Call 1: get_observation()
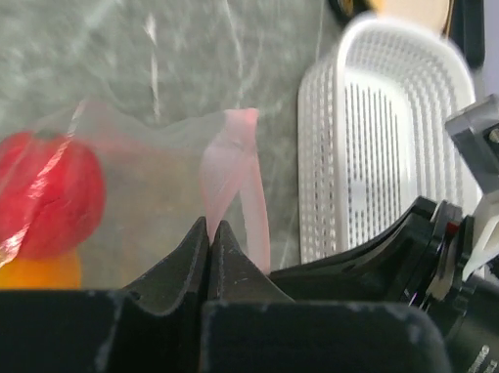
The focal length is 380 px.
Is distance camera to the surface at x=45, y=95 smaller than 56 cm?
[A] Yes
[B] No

A

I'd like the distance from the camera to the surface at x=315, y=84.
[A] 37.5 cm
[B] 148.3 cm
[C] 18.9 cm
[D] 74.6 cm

A

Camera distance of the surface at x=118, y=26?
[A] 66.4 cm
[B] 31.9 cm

B

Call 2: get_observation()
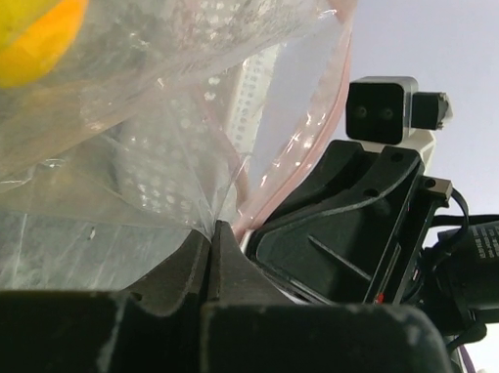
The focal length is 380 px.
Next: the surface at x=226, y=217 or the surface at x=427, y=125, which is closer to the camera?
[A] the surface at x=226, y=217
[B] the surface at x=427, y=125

A

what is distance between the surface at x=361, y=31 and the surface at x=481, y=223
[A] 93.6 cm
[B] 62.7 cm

B

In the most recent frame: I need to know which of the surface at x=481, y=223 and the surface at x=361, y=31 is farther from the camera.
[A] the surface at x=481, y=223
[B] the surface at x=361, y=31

B

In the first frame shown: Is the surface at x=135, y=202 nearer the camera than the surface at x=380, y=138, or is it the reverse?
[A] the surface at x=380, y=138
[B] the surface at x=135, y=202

B

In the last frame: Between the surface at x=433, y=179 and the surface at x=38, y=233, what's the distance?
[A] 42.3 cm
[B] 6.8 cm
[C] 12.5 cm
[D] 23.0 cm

D

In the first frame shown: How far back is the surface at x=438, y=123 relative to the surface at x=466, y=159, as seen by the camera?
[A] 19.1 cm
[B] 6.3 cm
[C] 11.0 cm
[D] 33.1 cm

D

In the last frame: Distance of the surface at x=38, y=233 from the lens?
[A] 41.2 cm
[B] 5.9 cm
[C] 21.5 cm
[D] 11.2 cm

C

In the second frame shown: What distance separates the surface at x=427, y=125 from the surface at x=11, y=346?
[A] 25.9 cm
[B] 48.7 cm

A

